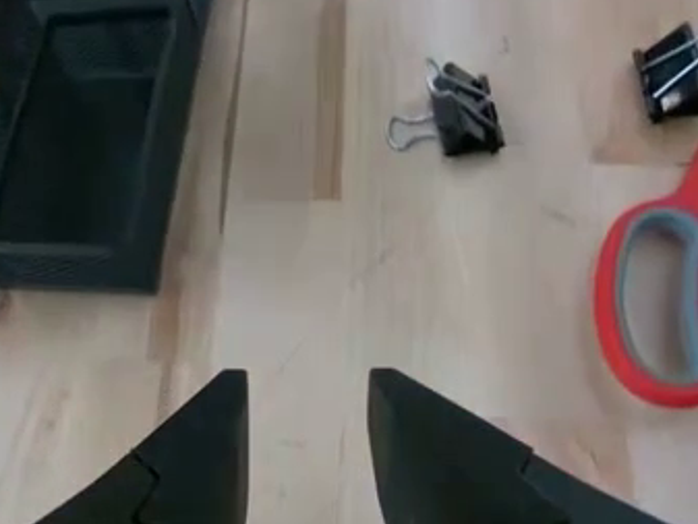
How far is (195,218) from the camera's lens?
0.25 metres

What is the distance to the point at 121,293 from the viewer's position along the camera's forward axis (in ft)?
0.78

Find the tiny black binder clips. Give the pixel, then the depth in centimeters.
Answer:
[464, 110], 25.6 centimeters

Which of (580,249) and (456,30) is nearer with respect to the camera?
(580,249)

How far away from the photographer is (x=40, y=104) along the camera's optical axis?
10.54 inches

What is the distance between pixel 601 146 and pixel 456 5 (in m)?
0.09

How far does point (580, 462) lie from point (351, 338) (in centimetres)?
7.8

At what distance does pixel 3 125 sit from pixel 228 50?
100mm

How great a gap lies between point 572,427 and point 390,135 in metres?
0.12

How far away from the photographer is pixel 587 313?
0.23 meters

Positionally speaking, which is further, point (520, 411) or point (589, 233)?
point (589, 233)

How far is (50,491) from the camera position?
0.680 feet

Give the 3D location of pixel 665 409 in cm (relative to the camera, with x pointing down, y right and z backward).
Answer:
(4.4, 9.4, -21.6)

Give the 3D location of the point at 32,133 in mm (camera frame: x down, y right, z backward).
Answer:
(-53, -130, -260)

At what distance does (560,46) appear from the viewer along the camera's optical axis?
0.28 meters

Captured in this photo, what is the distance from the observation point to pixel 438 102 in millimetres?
261

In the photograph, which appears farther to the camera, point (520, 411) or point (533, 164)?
point (533, 164)

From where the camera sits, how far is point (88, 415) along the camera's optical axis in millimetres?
218
